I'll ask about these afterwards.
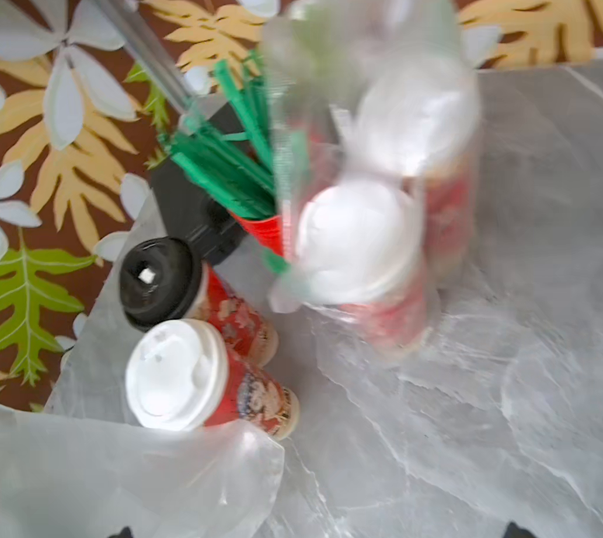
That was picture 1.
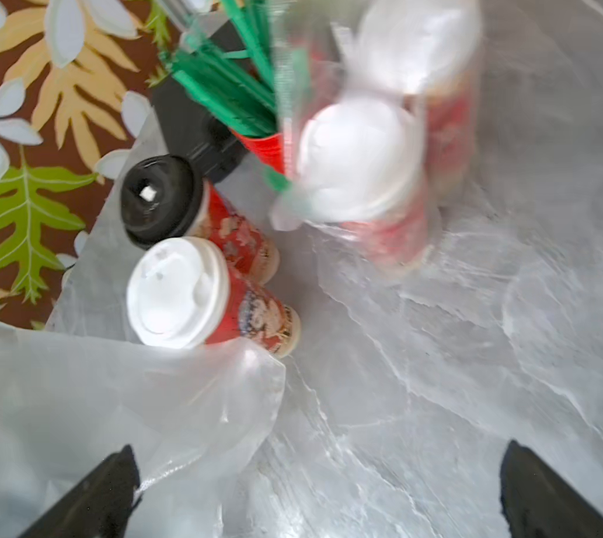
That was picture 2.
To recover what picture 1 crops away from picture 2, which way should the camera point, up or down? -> down
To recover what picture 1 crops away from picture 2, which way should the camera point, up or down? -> down
